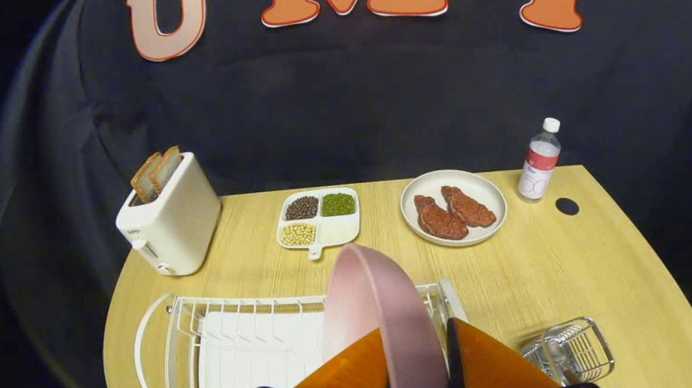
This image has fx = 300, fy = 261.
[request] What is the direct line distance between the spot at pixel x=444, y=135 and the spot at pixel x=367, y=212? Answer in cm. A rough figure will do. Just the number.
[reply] 26
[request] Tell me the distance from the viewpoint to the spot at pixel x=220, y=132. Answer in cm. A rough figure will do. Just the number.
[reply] 67
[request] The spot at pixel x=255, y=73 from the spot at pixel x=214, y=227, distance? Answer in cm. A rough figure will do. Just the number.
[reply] 36
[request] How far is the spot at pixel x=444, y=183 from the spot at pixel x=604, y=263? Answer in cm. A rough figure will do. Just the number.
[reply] 37
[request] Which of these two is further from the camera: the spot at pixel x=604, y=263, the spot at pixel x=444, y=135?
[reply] spot at pixel x=444, y=135
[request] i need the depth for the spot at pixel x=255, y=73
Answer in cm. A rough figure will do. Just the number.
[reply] 56
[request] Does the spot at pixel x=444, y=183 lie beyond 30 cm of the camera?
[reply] Yep.
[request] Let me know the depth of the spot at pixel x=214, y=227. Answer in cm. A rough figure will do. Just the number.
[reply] 57
